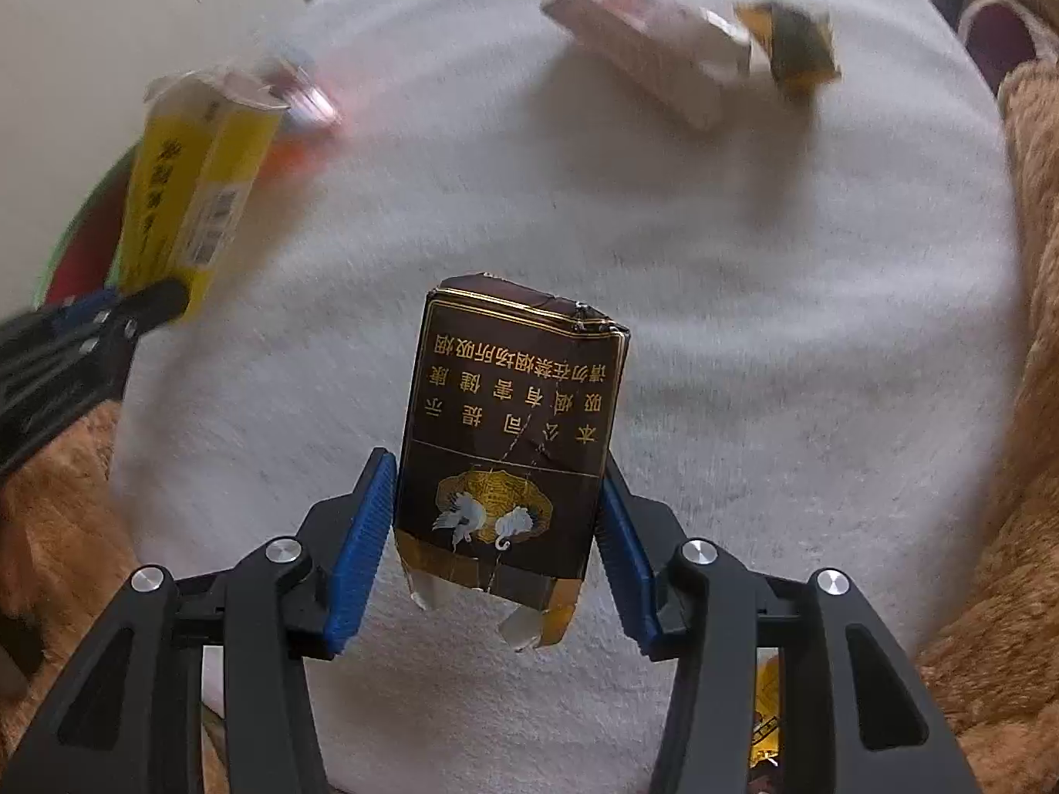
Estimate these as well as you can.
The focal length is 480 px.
Any idea how wide the dark cigarette pack at (516, 380) is (mm)?
Answer: 46
How far is the dark cigarette pack at (516, 380) from where the picture was taken (mm)?
Answer: 106
Compute the depth of the yellow packet at (169, 185) in camera coordinates. (Unit: mm)
Answer: 151
